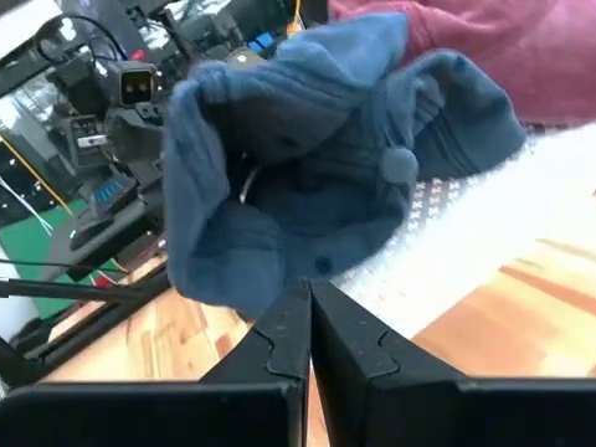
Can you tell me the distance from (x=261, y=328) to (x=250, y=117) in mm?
130

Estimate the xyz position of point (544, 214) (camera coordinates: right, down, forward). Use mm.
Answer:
(124, -5, 208)

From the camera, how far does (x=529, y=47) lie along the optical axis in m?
0.240

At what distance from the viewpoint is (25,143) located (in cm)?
324.9

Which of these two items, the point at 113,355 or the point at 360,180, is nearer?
the point at 360,180

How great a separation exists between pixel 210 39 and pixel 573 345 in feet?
12.420

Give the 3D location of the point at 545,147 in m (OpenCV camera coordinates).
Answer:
(0.146, -0.045, 0.244)

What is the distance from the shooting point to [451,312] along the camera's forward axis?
1.180 ft

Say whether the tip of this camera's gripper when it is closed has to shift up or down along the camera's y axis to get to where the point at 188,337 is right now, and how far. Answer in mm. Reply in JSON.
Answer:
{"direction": "down", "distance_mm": 134}

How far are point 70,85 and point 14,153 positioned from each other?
3482mm

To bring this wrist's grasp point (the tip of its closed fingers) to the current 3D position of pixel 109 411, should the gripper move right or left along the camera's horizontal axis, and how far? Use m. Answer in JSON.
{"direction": "left", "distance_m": 0.020}

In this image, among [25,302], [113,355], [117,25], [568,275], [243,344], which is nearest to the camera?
[243,344]

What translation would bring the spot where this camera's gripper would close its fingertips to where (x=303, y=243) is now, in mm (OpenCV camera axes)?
(-1, -8, 109)

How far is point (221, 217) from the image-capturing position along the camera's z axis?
212 mm

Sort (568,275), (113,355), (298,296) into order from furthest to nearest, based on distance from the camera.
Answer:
1. (113,355)
2. (568,275)
3. (298,296)

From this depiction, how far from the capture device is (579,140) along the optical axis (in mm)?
233

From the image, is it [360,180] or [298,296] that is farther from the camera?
[360,180]

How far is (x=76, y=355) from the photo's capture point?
25.50 inches

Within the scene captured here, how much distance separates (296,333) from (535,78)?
24.0 centimetres

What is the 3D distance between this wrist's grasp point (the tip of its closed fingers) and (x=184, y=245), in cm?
8.5

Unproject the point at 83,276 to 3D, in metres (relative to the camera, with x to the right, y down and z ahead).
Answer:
(-0.524, 0.129, 0.948)

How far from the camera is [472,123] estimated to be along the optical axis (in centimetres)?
22.6

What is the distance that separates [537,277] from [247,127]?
11.27 inches

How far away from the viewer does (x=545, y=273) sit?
34.5cm

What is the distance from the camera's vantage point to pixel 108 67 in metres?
0.475

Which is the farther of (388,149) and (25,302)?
(25,302)

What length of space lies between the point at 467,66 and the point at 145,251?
0.945 m
